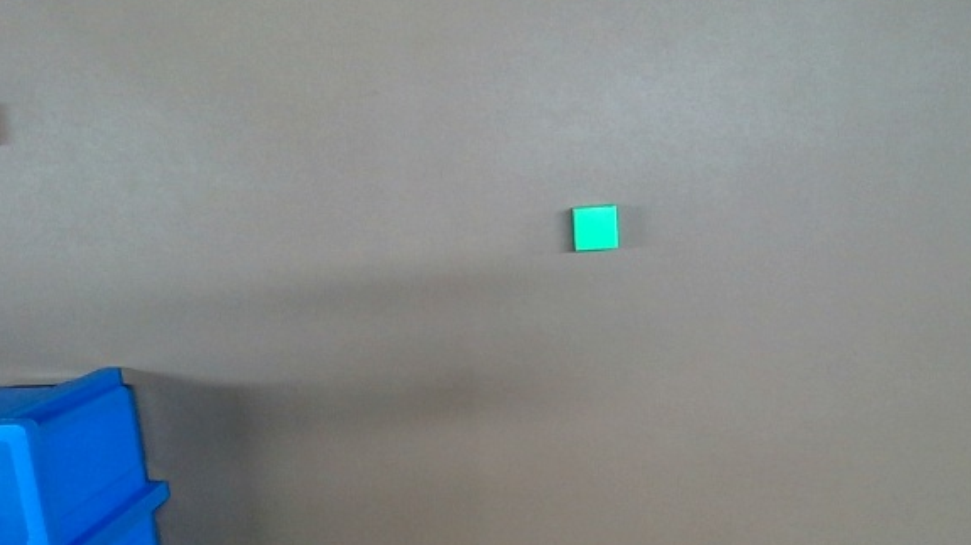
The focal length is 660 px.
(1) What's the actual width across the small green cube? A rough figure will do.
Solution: 3 cm
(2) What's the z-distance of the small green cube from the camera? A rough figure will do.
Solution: 54 cm
